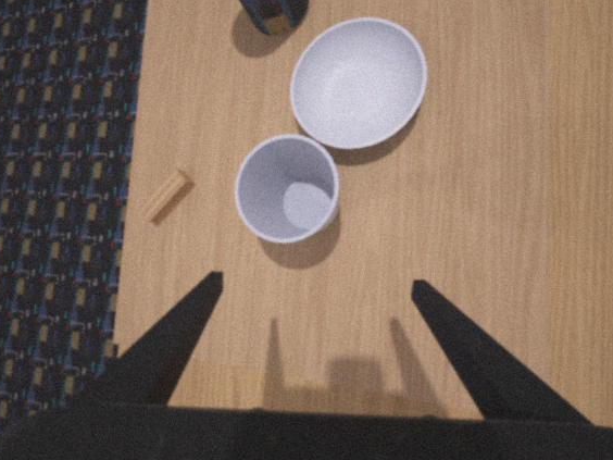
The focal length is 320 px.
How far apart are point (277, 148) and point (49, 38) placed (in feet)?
5.95

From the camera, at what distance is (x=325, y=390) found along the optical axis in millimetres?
302

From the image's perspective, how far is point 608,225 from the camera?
25.5 centimetres

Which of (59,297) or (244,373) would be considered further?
(59,297)

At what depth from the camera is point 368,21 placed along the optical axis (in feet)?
0.93

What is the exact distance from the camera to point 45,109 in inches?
54.58

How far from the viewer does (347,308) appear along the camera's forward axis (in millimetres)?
302

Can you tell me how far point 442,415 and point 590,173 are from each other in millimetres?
231

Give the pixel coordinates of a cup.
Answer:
(287, 188)

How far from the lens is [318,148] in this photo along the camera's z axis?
239 millimetres

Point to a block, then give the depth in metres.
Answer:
[166,196], 0.342 metres

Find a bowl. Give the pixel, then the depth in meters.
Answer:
[358, 83], 0.311 meters

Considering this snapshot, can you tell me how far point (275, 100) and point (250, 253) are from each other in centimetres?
16.4

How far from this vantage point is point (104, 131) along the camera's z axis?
4.218 ft

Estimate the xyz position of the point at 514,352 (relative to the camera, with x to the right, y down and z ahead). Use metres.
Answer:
(0.168, 0.099, 0.265)

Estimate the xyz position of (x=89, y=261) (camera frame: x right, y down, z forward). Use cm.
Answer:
(-86.7, 12.5, 125.7)

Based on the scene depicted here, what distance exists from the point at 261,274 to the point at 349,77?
215 mm

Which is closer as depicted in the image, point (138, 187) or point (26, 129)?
point (138, 187)

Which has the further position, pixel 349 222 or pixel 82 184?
pixel 82 184

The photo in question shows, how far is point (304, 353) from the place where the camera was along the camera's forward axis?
309 millimetres
